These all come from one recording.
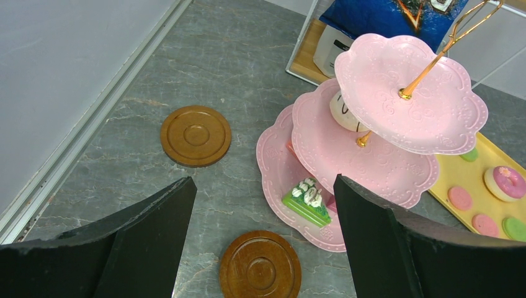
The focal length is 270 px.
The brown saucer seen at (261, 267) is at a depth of 35.3 cm.
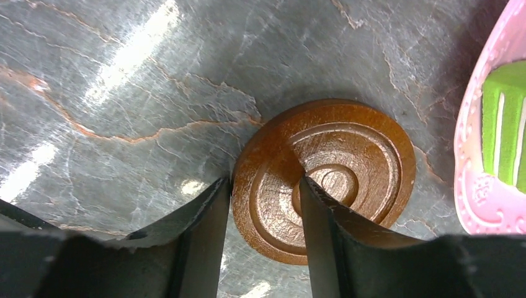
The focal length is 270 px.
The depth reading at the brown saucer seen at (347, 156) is 14.6 cm.
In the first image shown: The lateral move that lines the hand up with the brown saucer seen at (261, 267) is 0.6 cm left.
